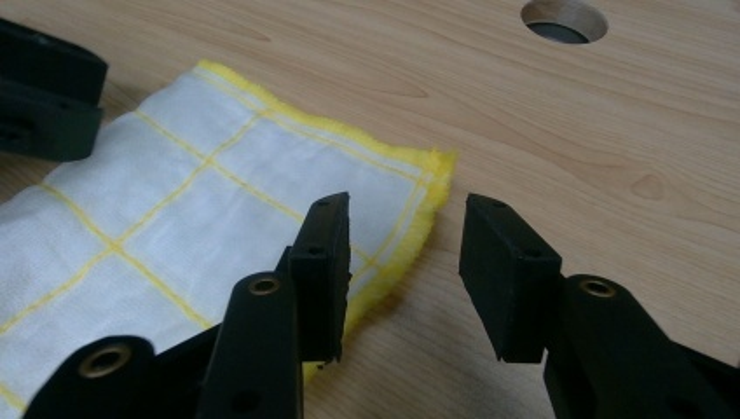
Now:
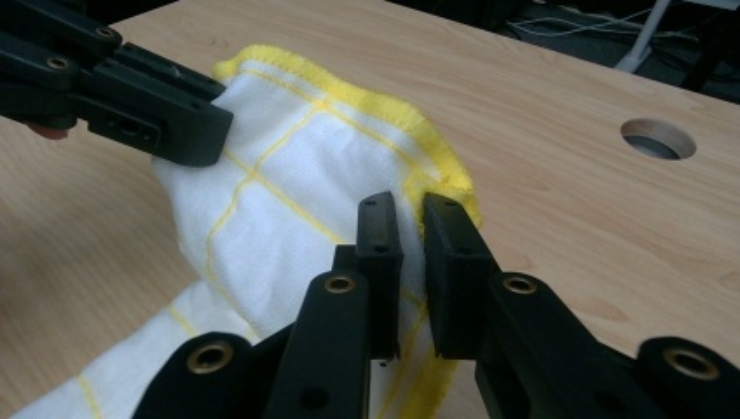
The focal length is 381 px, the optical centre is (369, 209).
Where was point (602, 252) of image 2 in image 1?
[492, 170]
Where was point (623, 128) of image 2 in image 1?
[525, 11]
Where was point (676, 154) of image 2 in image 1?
[585, 38]
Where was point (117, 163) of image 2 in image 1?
out of view
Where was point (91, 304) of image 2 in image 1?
out of view
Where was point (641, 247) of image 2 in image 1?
[540, 157]
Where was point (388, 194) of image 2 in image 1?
moved
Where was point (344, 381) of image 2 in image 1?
on the gripper
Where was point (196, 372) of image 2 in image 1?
on the gripper
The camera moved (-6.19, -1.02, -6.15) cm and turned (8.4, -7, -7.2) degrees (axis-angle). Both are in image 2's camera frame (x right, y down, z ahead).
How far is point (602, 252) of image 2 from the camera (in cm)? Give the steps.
In image 1: (492, 170)
Lens distortion: small
Corrected for the turn = (492, 170) rotated by (-8.4, 7, 7.2) degrees = (546, 245)
Shift in x = 546 - 602 = -56 px
Pixels from centre = 546 - 369 = 177 px
Depth = (focal length · move right - pixels from centre · move ahead) / shift = (381 · (-6.19) - 177 · (-6.15)) / (-56) = (-2358.39 - (-1088.55)) / (-56) = -1269.84 / (-56) = 22.7 cm
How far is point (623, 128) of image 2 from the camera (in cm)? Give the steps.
In image 1: (525, 11)
Lens distortion: small
Corrected for the turn = (525, 11) rotated by (-8.4, 7, 7.2) degrees = (592, 91)
Shift in y = 91 - 128 = -37 px
Pixels from centre = 91 - 209 = -118 px
Depth = (focal length · move down - pixels from centre · move ahead) / shift = (381 · (-1.02) - (-118) · (-6.15)) / (-37) = (-388.62 - 725.7) / (-37) = -1114.32 / (-37) = 30.1 cm
